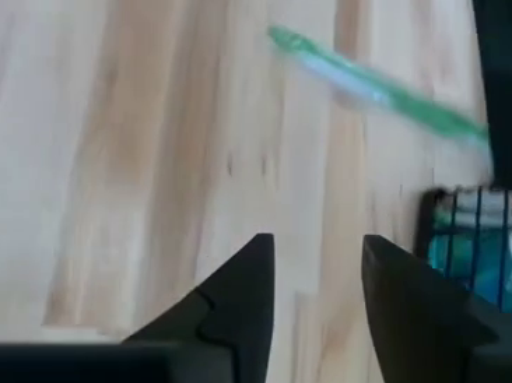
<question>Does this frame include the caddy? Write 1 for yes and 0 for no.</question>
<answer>1</answer>
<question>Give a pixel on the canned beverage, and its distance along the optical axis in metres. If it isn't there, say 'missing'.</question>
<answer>missing</answer>
